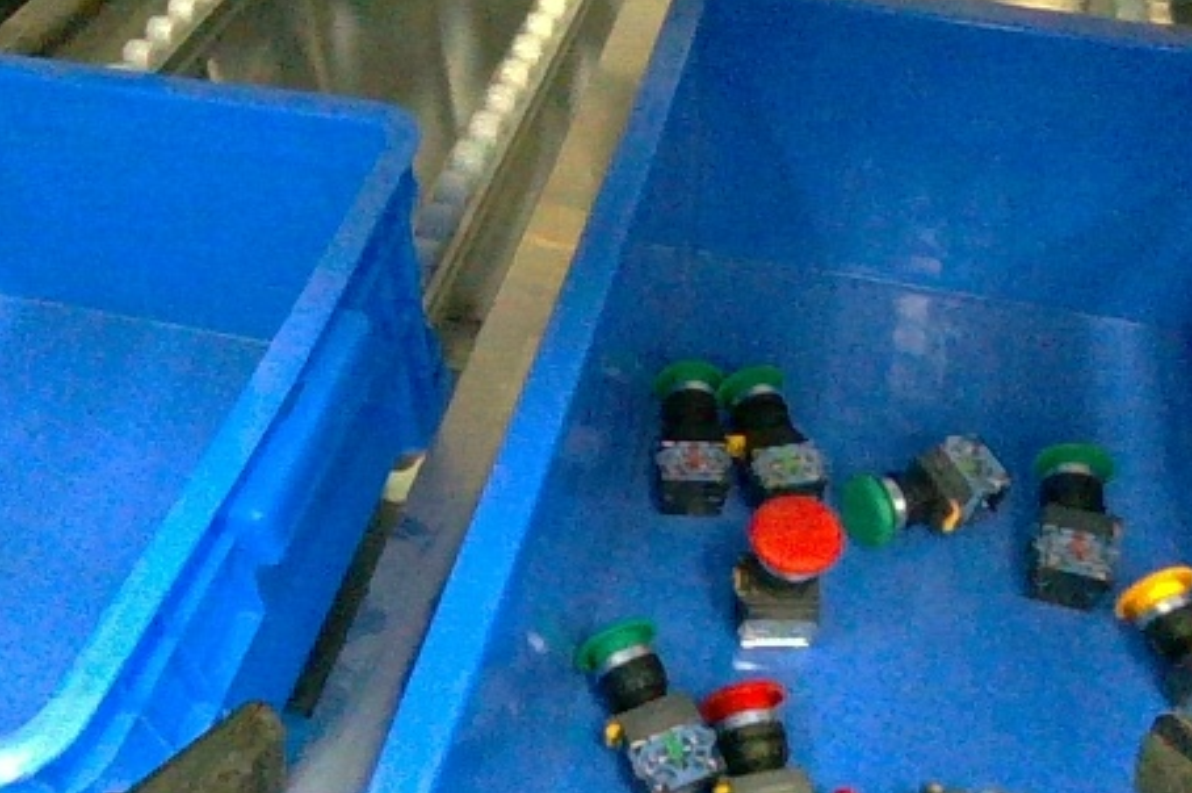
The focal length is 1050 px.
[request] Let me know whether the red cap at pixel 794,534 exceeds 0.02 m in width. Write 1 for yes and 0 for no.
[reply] 1
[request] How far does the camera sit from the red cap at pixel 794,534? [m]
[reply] approximately 0.450 m
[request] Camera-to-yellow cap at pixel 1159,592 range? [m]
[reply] approximately 0.484 m
